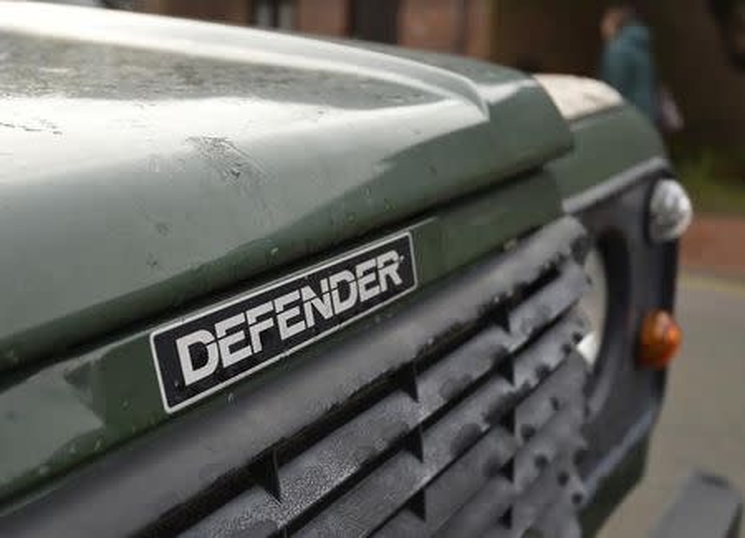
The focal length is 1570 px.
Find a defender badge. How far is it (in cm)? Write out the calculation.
Location: (277, 320)
Edges: (158, 376), (413, 254)
Apparent size = √((413 − 158)² + (376 − 254)²) = 283 px
Actual size ≈ 21.5 cm
Depth = focal length × actual size ÷ apparent size = 1570 × 21.5 ÷ 283 = 119.3 cm
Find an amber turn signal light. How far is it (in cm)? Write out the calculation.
Location: (659, 340)
Edges: (654, 368), (664, 312)
Apparent size = √((664 − 654)² + (368 − 312)²) = 57 px
Actual size ≈ 6.7 cm
Depth = focal length × actual size ÷ apparent size = 1570 × 6.7 ÷ 57 = 184.5 cm
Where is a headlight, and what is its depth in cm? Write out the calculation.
Location: (595, 307)
Edges: (591, 368), (596, 249)
Apparent size = √((596 − 591)² + (368 − 249)²) = 119 px
Actual size ≈ 13.6 cm
Depth = focal length × actual size ÷ apparent size = 1570 × 13.6 ÷ 119 = 179.4 cm
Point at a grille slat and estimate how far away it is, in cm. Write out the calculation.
Location: (441, 416)
Edges: (189, 535), (583, 290)
Apparent size = √((583 − 189)² + (535 − 290)²) = 464 px
Actual size ≈ 40.5 cm
Depth = focal length × actual size ÷ apparent size = 1570 × 40.5 ÷ 464 = 137.0 cm
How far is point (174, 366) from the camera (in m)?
1.137
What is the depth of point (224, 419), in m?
1.172
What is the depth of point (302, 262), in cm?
122.5
